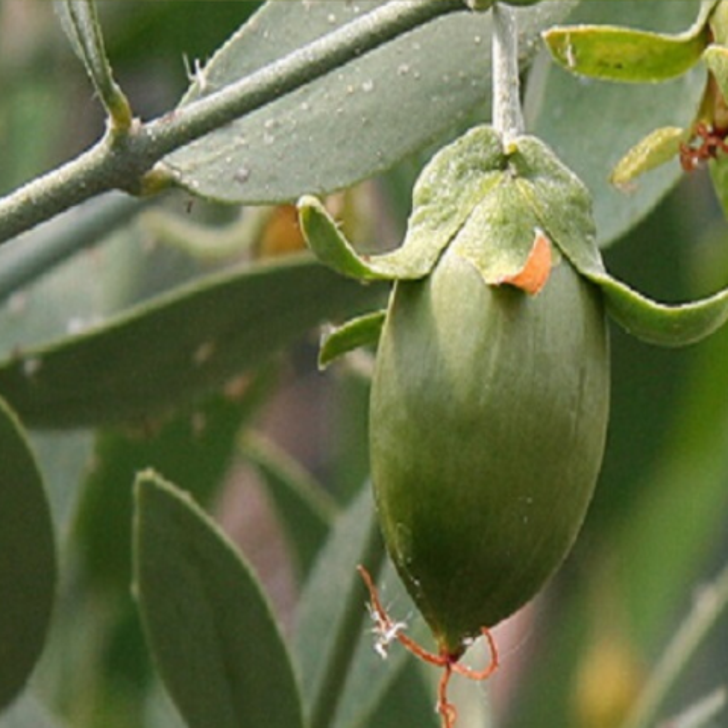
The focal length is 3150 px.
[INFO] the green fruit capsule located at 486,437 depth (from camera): 13.0 centimeters.
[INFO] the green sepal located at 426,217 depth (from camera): 13.7 centimeters.
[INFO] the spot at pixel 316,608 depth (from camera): 19.4 centimeters.
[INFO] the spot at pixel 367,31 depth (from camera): 14.0 centimeters.
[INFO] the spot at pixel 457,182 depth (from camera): 13.8 centimeters.
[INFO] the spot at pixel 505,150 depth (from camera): 13.9 centimeters.
